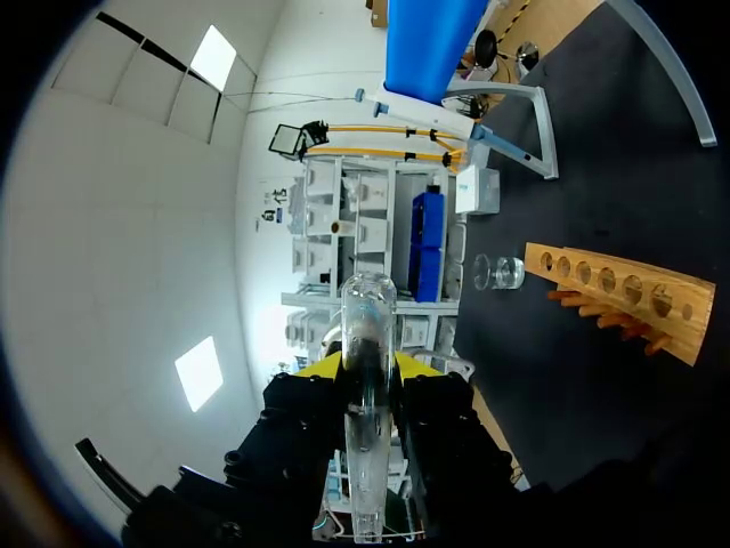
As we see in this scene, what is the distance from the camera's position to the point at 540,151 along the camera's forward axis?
0.968 feet

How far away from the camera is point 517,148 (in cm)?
23.6

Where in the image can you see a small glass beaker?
(500,272)

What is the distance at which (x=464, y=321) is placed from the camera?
0.664 meters

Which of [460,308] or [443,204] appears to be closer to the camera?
[460,308]

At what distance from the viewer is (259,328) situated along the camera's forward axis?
2.570m

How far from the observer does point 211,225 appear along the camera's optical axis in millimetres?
1970

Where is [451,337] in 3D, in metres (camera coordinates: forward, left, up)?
(1.991, -0.720, -0.620)

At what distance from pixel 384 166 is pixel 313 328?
1604mm

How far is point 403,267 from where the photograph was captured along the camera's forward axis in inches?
94.03

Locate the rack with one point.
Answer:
(615, 287)

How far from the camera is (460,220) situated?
6.539ft

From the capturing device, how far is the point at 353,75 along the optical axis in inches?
80.89

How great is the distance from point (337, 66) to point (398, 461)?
191.55 inches

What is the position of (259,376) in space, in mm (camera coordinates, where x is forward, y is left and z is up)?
(2702, 1454, -1431)

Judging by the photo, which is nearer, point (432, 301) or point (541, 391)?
point (541, 391)

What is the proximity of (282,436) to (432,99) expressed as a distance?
0.323 metres

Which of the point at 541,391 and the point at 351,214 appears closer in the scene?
the point at 541,391

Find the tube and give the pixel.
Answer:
[367, 315]

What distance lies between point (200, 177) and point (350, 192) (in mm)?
1438
